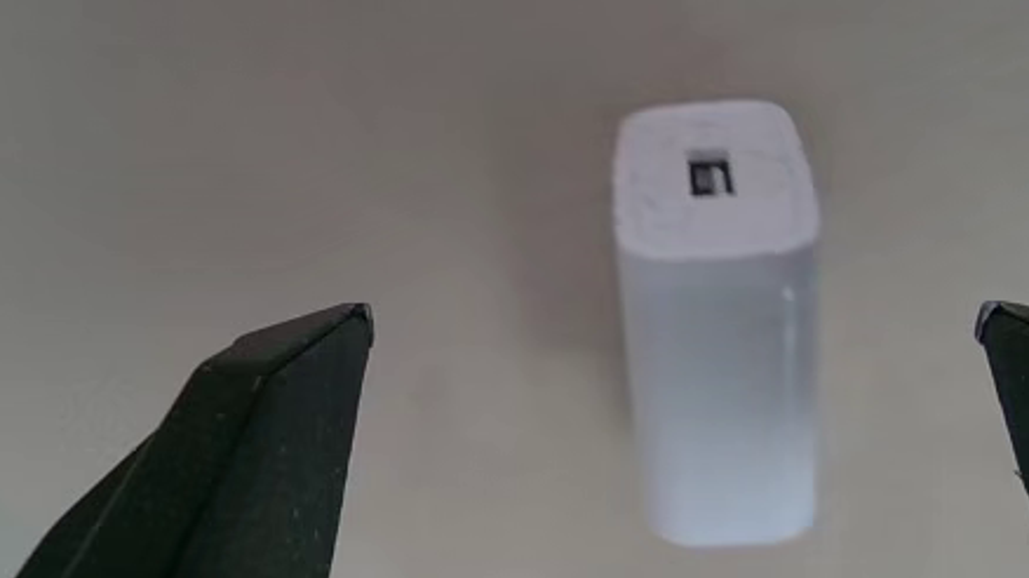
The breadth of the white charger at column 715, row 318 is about 2 cm.
